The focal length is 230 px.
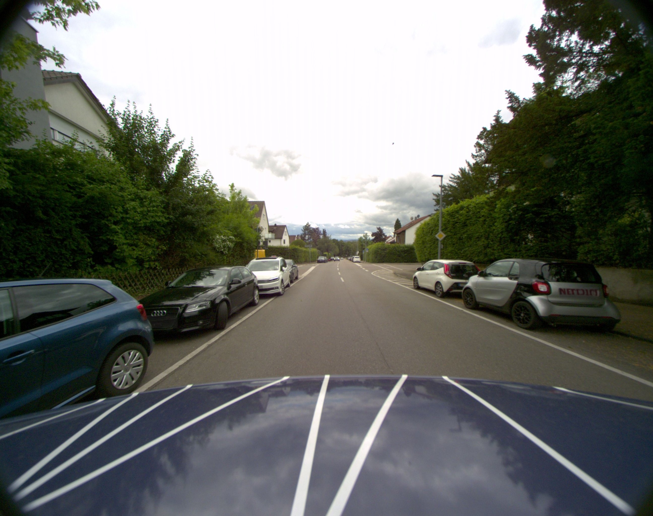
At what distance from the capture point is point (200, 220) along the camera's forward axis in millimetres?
9860

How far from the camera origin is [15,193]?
13.9 feet

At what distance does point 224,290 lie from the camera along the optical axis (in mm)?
6700

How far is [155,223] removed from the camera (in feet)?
24.1

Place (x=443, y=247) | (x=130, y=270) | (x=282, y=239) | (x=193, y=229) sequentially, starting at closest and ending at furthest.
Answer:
(x=130, y=270)
(x=193, y=229)
(x=443, y=247)
(x=282, y=239)

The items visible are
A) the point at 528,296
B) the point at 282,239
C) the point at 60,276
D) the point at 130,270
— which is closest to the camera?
the point at 528,296

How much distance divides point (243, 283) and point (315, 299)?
10.4 feet

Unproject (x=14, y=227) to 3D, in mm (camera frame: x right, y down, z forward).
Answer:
(-6203, -660, 4538)

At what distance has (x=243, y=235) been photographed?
14552 mm

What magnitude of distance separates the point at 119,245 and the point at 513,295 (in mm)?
10181

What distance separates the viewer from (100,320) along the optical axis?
2644 millimetres

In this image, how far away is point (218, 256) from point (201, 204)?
11.1 feet

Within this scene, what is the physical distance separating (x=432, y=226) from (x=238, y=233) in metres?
14.1

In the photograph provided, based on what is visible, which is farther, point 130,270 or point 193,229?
point 193,229

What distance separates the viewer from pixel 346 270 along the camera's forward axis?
26630mm

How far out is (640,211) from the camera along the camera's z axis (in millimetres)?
6201

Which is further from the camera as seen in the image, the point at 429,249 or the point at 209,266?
the point at 429,249

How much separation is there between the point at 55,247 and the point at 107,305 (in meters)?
4.37

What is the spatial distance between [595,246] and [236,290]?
11.2m

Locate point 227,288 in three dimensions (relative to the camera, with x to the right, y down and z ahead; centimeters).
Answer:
(-253, 70, 577)

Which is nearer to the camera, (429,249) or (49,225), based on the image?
(49,225)

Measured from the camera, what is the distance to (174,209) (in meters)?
8.26

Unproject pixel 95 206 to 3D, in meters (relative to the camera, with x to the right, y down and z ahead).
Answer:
(-5.73, -1.34, 5.66)
